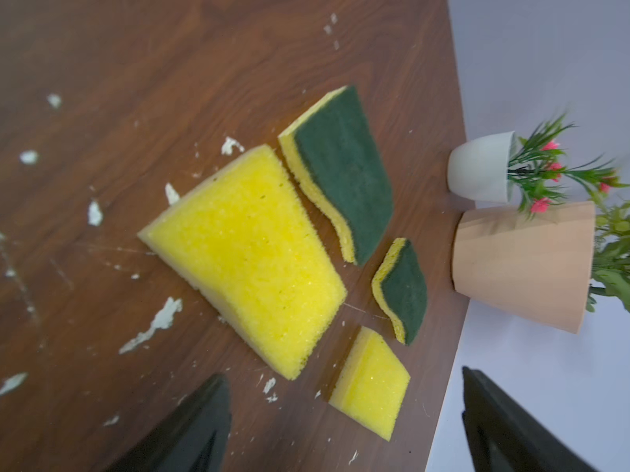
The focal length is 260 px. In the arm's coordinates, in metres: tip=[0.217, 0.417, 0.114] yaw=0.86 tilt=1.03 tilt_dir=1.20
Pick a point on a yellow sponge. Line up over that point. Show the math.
Yellow sponge: pixel (247, 253)
Where the gripper would land: (201, 320)
Error right in the image ~ 0.020 m
Error up in the image ~ 0.032 m
Image right, in the arm's axes = (cos(yaw), sin(yaw)) = (cos(0.86), sin(0.86)) = (0.652, 0.758)
Image up, in the arm's axes = (-sin(yaw), cos(yaw)) = (-0.758, 0.652)
Move = error right * image right + error up * image up = 0.020 * (0.652, 0.758) + 0.032 * (-0.758, 0.652) = (-0.011, 0.036) m
Target = tip + move = (0.217, 0.417) + (-0.011, 0.036) = (0.206, 0.453) m
Distance to move = sqrt((-0.011)**2 + 0.036**2) = 0.038 m
Lined up before the move (within 0.02 m)? 0.038 >= 0.02, so no
